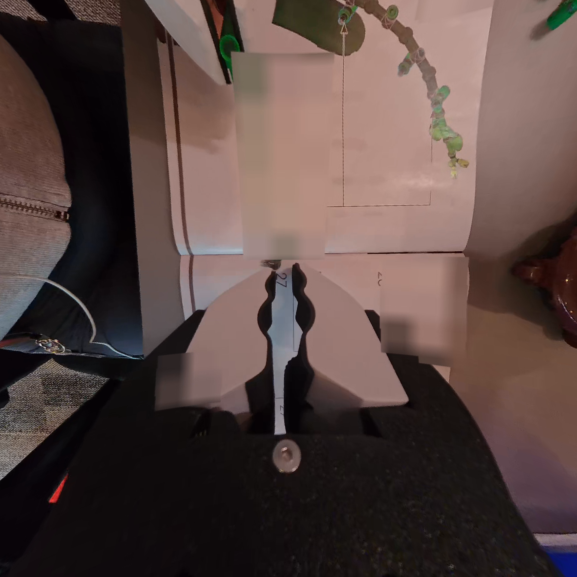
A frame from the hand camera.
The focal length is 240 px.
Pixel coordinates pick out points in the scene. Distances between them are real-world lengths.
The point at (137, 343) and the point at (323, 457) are 31.5 centimeters apart.
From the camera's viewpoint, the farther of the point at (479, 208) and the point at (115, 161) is the point at (115, 161).
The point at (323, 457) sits 4.9 centimeters from the camera.
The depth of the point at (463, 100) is 13.6 centimeters.
